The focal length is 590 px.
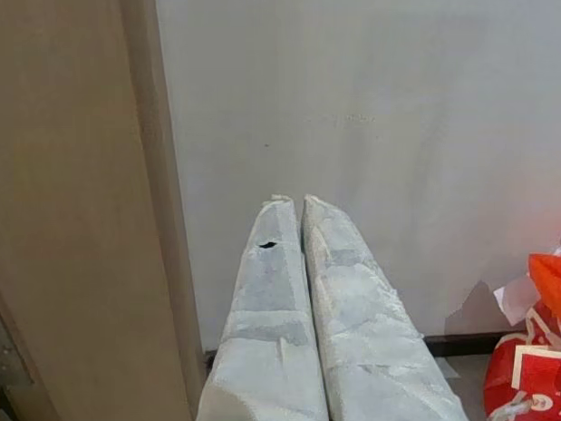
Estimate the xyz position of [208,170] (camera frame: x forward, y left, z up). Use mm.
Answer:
(724, 88, 48)

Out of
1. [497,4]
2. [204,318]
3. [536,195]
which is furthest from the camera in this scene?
[204,318]

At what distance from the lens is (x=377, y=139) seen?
718mm

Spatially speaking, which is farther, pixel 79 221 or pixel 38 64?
pixel 79 221

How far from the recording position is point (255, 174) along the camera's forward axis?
2.412ft

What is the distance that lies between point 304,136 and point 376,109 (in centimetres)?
8.8

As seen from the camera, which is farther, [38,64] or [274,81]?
[274,81]

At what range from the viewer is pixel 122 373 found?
710 millimetres

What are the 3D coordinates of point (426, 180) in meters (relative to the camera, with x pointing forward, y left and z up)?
(0.766, -0.184, 0.037)

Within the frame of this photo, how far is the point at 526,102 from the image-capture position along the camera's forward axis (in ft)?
2.318

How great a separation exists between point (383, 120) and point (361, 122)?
26 mm

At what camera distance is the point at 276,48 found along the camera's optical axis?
0.634 meters

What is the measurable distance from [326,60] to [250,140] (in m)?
0.127

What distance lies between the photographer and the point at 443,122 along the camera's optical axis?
71.2cm

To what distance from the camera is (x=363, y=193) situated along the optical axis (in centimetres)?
77.0

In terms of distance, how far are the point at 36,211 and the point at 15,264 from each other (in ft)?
0.255

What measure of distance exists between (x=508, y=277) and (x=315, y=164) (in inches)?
14.83

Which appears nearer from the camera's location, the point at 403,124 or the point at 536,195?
the point at 403,124

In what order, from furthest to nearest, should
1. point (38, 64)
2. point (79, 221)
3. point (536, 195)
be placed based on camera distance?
point (536, 195), point (79, 221), point (38, 64)

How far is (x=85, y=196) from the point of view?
20.94 inches

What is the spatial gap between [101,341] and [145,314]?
0.237ft

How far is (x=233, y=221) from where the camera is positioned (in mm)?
782

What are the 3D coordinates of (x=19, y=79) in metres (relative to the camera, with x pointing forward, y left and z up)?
(0.458, 0.204, 0.102)
